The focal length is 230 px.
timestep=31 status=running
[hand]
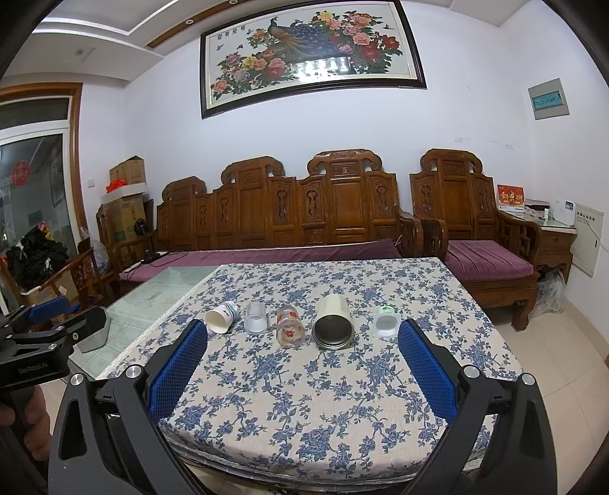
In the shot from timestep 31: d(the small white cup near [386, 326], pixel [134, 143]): 2.84 m.
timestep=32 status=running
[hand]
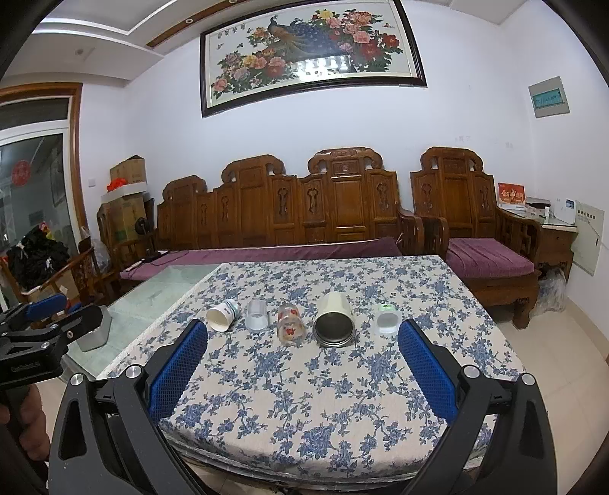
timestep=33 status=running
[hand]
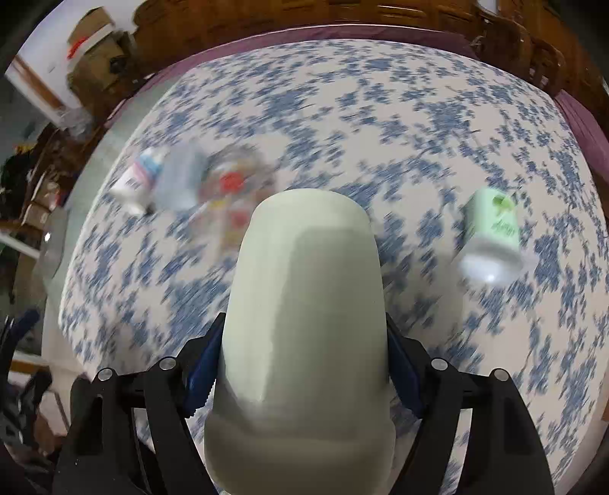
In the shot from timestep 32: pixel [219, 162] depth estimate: 1.75 m.
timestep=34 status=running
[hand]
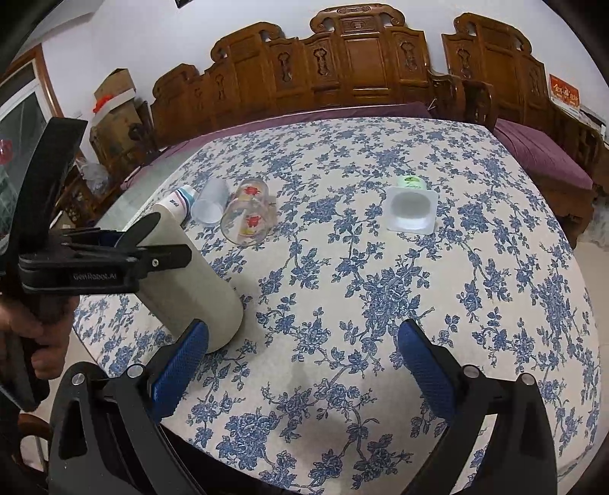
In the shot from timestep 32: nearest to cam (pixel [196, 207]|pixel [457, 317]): Pixel [457, 317].
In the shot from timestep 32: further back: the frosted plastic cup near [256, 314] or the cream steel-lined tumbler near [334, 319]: The frosted plastic cup.
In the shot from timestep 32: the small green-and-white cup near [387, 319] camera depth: 0.49 m.
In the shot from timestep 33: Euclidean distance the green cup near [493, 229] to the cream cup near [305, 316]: 0.14 m.
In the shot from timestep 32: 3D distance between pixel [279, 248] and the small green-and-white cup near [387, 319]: 1.19 m.
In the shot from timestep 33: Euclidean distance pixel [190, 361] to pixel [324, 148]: 0.24 m.
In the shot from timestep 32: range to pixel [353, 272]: 0.85 m.
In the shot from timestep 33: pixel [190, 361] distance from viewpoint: 0.07 m.
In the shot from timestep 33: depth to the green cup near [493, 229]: 0.12 m.
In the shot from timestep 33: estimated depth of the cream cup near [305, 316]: 0.08 m.
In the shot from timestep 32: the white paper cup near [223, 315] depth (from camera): 0.56 m.
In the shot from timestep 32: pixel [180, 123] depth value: 1.70 m.
